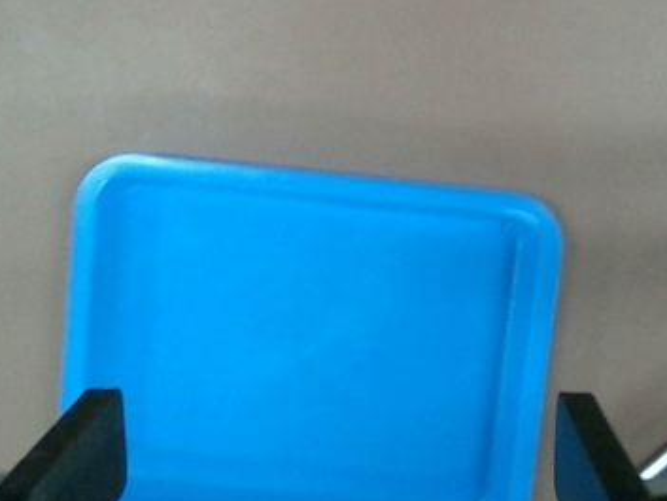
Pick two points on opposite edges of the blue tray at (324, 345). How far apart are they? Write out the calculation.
Actual span ≈ 33.4 cm
Opposite edges: (68, 334), (544, 382)
Apparent span = √((544 − 68)² + (382 − 334)²) = 478 px
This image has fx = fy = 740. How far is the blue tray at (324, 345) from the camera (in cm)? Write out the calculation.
Depth = focal length × actual span ÷ apparent span = 740 × 33.4 ÷ 478 = 51.7 cm
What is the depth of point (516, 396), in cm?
51.9
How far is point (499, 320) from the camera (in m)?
0.53
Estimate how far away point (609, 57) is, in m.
0.53
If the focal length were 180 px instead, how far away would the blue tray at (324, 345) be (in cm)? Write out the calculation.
Depth = focal length × actual span ÷ apparent span = 180 × 33.4 ÷ 478 = 12.6 cm
